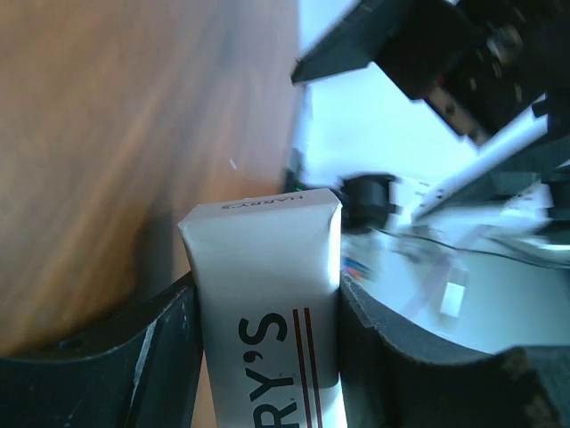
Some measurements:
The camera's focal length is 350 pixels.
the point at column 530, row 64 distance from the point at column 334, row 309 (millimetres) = 155
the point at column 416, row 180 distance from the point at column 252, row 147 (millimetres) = 287
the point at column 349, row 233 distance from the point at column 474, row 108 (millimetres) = 323
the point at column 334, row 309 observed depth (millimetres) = 116
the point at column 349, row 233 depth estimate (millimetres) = 509
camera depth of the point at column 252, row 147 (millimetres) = 290
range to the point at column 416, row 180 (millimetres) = 487
